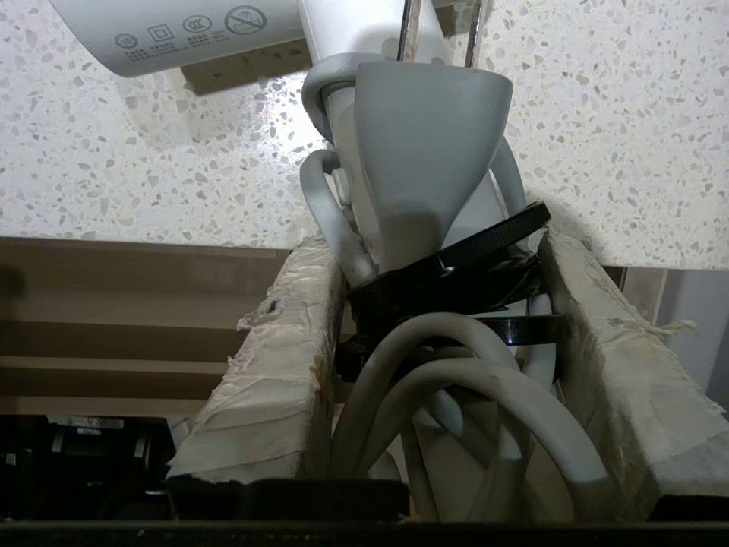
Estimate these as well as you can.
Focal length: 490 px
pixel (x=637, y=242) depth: 22 centimetres
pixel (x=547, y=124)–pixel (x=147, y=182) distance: 17 centimetres
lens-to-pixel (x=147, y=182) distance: 20 centimetres
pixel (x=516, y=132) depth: 20 centimetres
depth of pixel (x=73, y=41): 19 centimetres
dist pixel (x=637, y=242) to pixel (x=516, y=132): 8 centimetres
